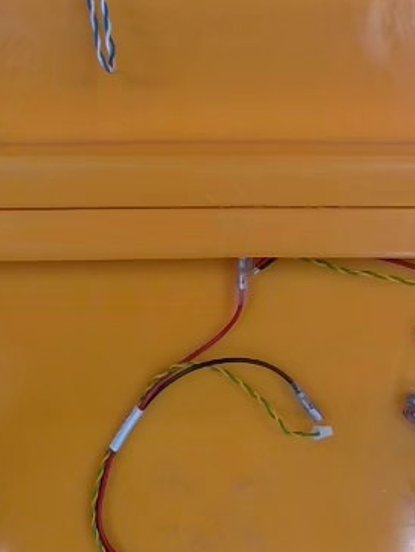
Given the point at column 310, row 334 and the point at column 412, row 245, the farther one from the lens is the point at column 310, row 334.
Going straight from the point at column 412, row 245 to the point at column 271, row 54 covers 96 mm.
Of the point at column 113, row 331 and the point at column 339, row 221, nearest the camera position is the point at column 339, row 221.
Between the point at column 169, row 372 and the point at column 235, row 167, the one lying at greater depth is the point at column 169, row 372.
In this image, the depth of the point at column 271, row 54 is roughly 231 mm.
